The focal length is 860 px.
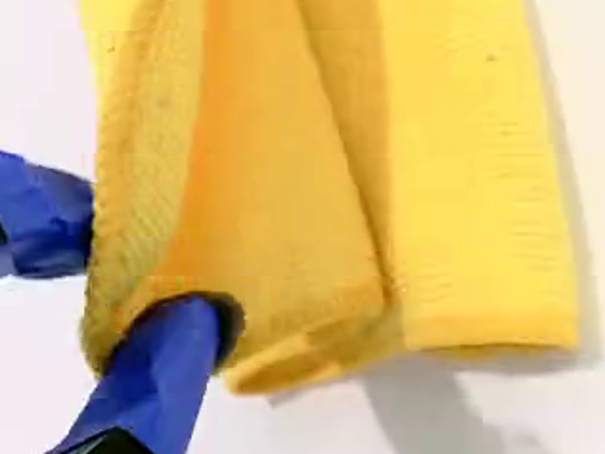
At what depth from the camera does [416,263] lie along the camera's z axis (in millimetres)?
167

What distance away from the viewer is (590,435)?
17.3 cm

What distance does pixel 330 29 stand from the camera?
0.588 ft

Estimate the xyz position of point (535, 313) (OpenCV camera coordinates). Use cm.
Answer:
(4.4, 1.6, 16.7)

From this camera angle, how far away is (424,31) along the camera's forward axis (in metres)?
0.178

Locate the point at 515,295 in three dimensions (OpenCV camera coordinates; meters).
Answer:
(0.041, 0.013, 0.168)

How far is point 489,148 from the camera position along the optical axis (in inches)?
6.76

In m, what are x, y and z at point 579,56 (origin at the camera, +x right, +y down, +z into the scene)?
(0.053, -0.032, 0.166)

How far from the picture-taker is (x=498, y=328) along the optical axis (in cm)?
16.8

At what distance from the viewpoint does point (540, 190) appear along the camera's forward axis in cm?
16.7

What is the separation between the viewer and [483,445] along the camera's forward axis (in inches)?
7.42

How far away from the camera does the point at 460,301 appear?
17.1 cm
